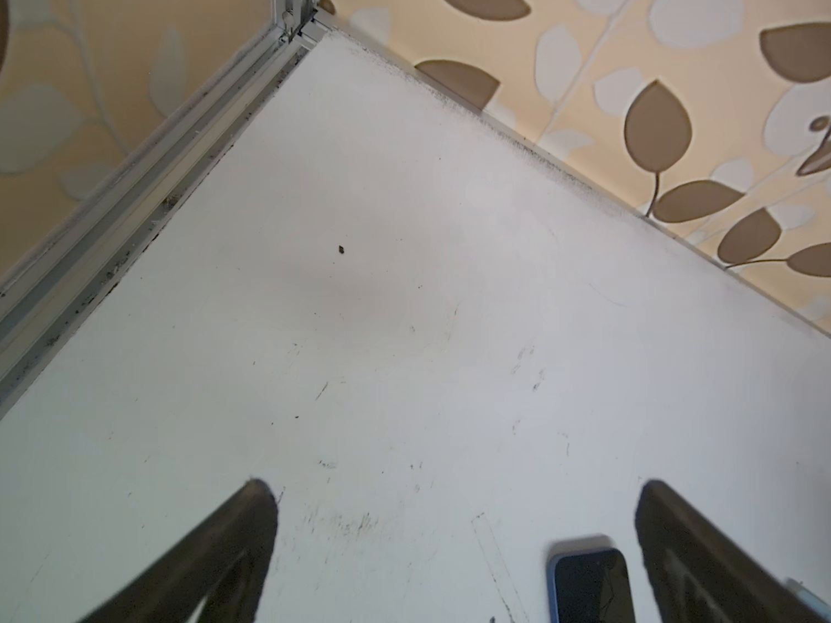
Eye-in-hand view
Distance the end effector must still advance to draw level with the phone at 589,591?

9.1 cm

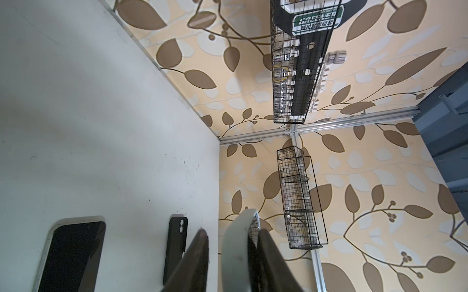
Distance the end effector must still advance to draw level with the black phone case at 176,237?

24.2 cm

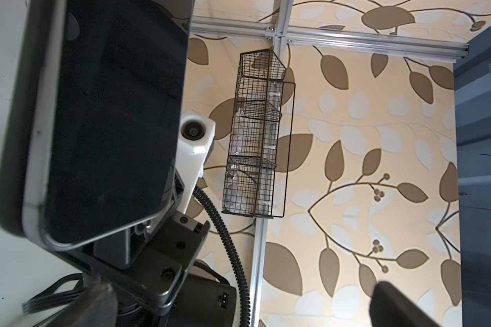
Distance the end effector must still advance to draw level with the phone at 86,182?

1.2 cm

